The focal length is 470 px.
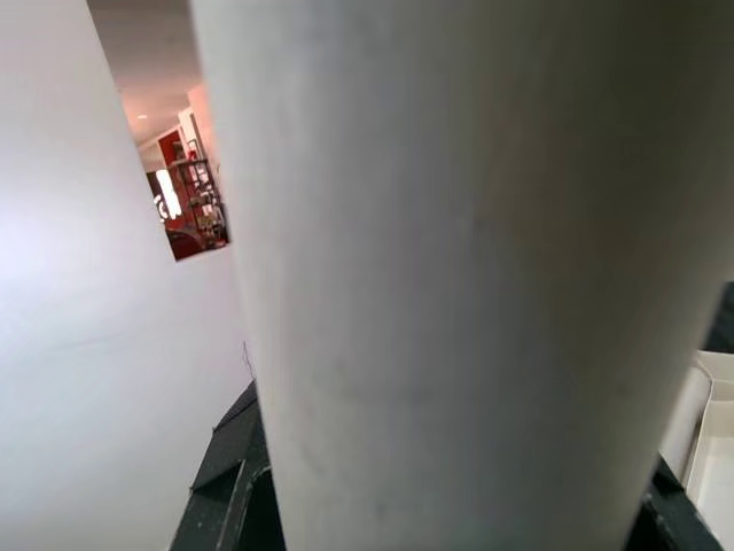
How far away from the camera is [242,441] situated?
7.3 centimetres

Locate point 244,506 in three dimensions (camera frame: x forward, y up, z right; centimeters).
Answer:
(6.3, -3.2, -1.7)

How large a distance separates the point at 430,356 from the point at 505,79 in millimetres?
30

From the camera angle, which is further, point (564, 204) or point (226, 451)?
point (226, 451)

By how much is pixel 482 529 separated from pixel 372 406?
0.90 inches

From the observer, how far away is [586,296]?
0.048 meters

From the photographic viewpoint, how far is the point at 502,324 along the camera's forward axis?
5.0cm

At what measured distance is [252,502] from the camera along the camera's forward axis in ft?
0.212

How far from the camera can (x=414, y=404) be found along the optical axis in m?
0.055

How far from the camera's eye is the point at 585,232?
4.6 cm

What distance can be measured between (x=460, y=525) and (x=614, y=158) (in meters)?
0.048

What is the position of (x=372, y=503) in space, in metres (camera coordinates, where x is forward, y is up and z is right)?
(0.062, -0.030, 0.001)

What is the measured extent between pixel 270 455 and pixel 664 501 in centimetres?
5.6

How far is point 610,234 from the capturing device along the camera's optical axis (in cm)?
4.6

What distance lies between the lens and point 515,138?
0.044m

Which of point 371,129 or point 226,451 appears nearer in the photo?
point 371,129

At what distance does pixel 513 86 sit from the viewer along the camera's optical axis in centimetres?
4.3

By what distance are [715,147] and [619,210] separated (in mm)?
11

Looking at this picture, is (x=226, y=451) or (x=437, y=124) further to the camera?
(x=226, y=451)

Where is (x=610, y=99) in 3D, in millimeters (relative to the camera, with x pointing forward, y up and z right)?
(43, 16, 23)
